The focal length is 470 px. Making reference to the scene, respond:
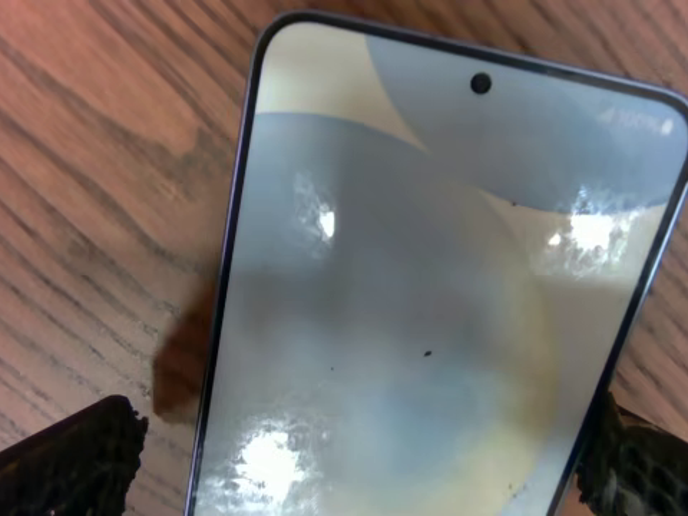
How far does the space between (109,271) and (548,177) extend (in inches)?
3.46

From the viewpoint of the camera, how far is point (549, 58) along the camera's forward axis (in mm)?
83

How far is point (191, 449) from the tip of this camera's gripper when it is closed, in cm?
4.3

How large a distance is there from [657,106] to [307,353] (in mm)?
75

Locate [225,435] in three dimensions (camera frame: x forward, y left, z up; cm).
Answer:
(9.9, 2.5, -3.7)

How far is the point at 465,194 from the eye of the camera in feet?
0.257

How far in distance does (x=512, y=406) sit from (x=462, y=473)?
0.018 m

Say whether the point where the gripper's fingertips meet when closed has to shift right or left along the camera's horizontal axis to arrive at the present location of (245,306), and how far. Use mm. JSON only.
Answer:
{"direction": "left", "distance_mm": 22}

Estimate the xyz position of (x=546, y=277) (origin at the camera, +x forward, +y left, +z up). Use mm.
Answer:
(80, -36, -3)

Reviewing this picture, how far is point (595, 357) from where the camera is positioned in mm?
84

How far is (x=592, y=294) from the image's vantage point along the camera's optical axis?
81mm

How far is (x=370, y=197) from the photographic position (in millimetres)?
80

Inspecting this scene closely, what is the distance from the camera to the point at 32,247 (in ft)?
0.326

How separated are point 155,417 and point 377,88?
0.283 ft

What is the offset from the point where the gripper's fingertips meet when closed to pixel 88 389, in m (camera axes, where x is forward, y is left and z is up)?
(0.012, 0.061, 0.004)

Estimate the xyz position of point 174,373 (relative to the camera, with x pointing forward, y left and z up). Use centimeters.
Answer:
(10.4, 3.7, -2.5)

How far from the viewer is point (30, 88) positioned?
0.092 metres

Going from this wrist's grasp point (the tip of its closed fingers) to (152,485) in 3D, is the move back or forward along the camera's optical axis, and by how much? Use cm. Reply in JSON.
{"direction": "forward", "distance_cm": 1.9}

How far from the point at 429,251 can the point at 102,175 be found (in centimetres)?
6.6

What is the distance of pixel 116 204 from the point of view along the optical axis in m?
0.096

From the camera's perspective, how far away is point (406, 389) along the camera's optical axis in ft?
0.289
